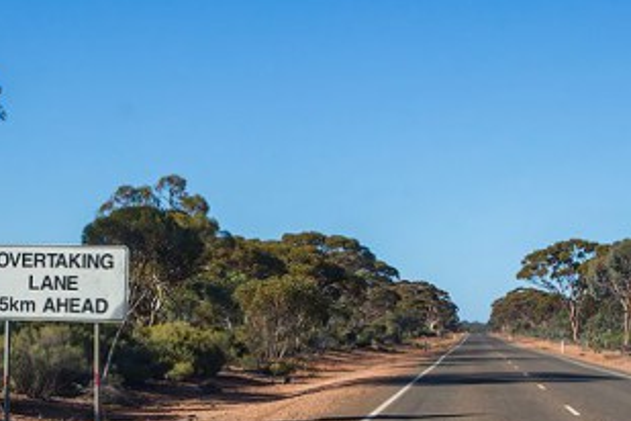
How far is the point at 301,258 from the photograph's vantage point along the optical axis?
6902cm

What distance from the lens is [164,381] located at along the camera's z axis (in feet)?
118

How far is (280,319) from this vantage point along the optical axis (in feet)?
171

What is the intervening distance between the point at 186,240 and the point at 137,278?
8.54 feet

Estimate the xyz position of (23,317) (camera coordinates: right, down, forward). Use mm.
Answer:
(-4972, 1812, 18905)

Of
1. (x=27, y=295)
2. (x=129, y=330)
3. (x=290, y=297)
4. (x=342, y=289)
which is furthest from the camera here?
(x=342, y=289)

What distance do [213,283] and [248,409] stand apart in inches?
1336

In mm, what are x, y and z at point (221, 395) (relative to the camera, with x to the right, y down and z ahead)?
(-2891, 5713, 34215)

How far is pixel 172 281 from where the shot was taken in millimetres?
38050

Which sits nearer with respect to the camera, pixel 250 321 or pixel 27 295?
pixel 27 295

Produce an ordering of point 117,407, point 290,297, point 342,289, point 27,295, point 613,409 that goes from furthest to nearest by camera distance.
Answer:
point 342,289, point 290,297, point 117,407, point 613,409, point 27,295

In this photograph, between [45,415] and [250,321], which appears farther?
[250,321]

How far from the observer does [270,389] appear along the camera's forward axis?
127ft

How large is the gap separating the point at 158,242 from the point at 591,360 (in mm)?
32114

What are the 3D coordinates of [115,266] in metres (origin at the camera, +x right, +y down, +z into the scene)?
(-3.41, 0.95, 18.78)

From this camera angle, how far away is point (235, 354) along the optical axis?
50916mm

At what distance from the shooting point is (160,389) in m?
33.9

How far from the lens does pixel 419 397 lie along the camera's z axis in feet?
94.6

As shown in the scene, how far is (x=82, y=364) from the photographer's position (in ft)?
94.0

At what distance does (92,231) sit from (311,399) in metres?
10.4

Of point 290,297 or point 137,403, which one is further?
point 290,297

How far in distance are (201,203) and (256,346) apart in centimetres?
916

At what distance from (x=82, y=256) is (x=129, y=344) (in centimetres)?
1482
